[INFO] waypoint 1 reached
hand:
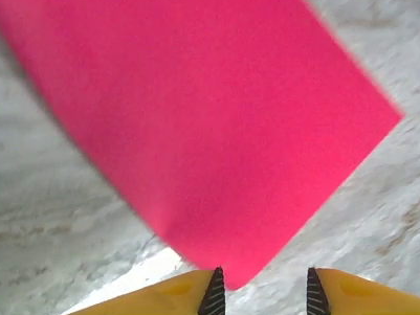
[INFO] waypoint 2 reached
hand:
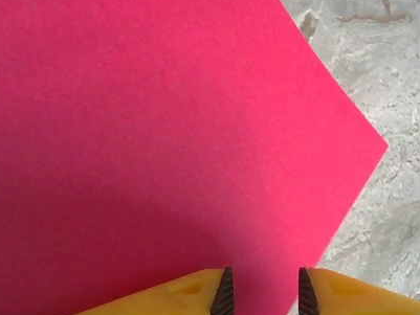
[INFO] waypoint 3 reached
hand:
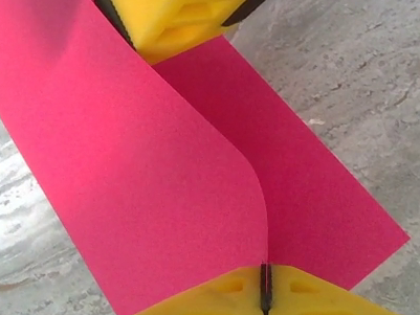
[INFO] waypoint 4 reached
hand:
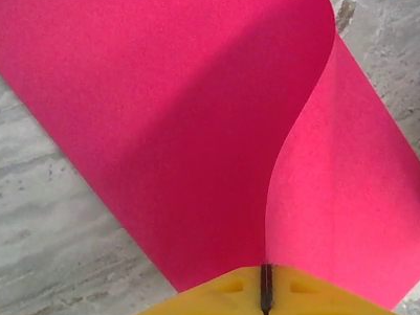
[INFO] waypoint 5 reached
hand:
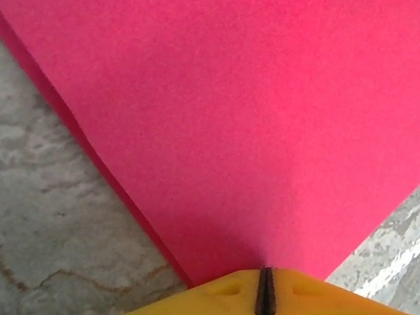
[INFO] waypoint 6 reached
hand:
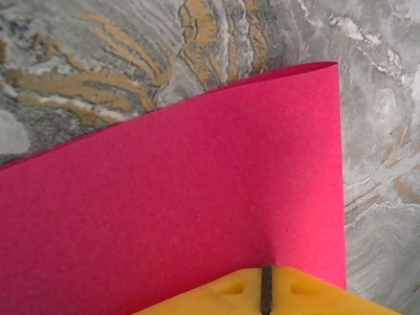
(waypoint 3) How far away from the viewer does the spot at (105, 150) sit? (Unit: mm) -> That's 156 mm.
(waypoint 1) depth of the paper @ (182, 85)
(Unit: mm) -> The depth is 133 mm.
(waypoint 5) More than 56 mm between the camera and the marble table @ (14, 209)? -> yes
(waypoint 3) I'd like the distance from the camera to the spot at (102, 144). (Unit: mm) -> 157 mm from the camera.
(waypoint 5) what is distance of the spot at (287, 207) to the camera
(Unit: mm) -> Somewhere near 94 mm.
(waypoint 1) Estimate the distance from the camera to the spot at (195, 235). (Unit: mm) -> Close to 139 mm.
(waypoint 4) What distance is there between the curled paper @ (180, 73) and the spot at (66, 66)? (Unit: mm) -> approx 32 mm
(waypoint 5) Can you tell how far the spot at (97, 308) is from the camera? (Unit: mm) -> Roughly 83 mm from the viewpoint.
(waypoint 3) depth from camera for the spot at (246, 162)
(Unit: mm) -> 137 mm from the camera.
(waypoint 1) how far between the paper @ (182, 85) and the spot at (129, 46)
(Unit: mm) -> roughly 20 mm
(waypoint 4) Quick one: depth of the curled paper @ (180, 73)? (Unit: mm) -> I'd say 127 mm.
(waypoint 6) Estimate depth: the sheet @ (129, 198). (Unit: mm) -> That's 70 mm.
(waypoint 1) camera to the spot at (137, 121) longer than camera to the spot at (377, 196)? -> no
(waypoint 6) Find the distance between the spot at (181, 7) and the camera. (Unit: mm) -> Approximately 66 mm.
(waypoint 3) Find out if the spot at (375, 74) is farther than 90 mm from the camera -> yes
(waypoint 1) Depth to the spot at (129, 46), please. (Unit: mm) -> 124 mm or so.
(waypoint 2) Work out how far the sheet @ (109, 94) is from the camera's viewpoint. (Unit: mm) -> Looks like 85 mm.
